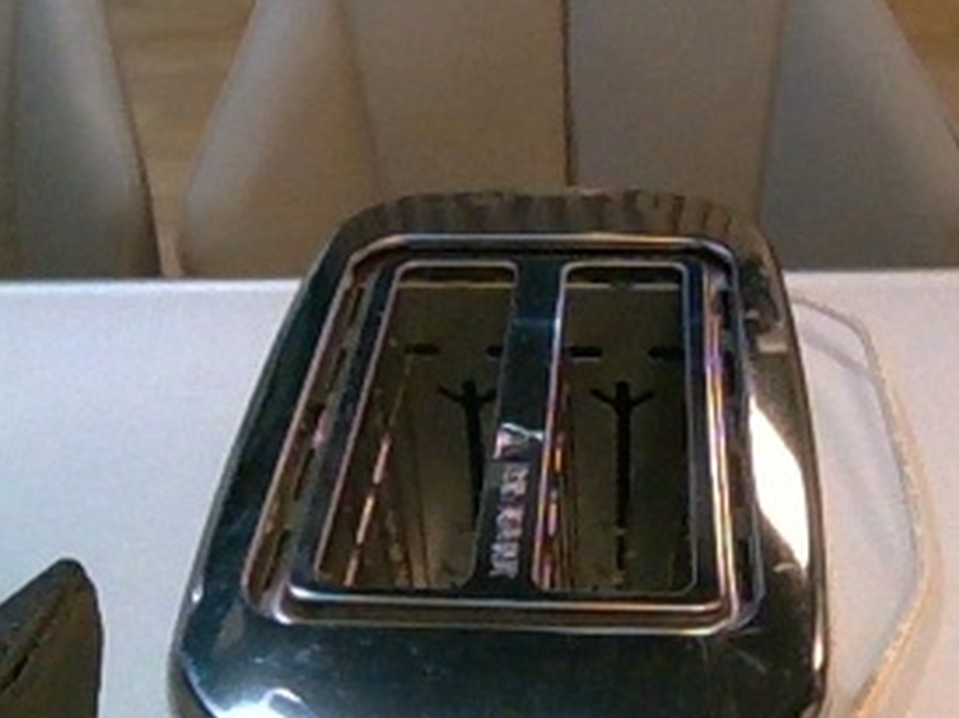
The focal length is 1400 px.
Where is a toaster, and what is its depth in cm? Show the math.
Position in the image: (498, 660)
Edges: (173, 661), (824, 661)
Apparent size = 824 − 173 = 651 px
Physical size ≈ 14.3 cm
Depth = focal length × physical size / apparent size = 1400 × 14.3 / 651 = 30.8 cm
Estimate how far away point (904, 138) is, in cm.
86.5
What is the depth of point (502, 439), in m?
0.367
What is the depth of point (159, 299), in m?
0.796
